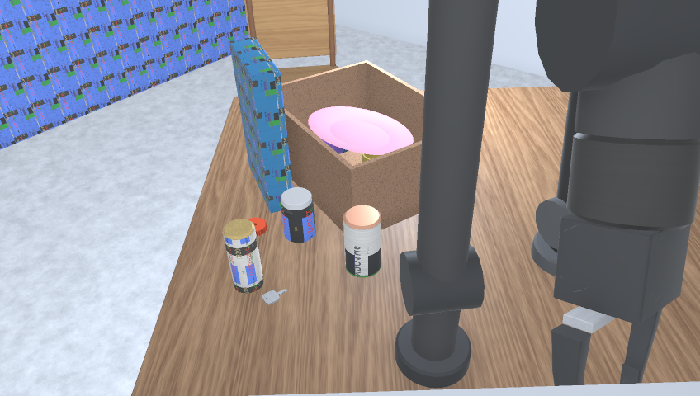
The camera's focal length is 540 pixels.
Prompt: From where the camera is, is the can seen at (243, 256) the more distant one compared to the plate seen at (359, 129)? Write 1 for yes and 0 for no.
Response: 0

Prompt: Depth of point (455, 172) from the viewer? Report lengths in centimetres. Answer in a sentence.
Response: The camera is 60.5 cm from point (455, 172).

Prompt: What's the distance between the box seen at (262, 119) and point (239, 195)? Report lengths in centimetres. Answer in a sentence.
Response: The distance is about 24.5 cm.

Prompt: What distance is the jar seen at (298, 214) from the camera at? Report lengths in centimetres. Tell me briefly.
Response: Estimated at 101.6 cm.

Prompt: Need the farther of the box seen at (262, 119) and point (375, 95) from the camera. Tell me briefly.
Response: Point (375, 95), I'd say.

